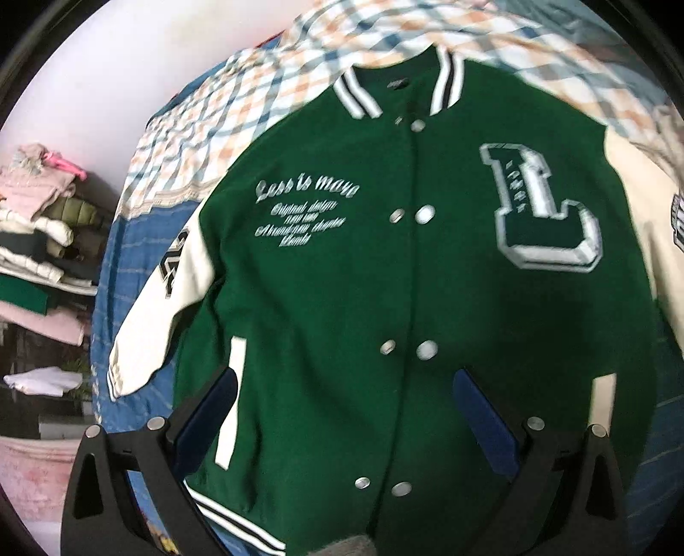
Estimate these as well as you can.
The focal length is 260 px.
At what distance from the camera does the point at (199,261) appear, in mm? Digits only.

287

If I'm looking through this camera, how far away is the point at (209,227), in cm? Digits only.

28.4

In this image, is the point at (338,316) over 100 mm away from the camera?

Yes.

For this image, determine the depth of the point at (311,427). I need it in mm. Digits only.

214

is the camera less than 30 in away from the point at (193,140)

Yes.

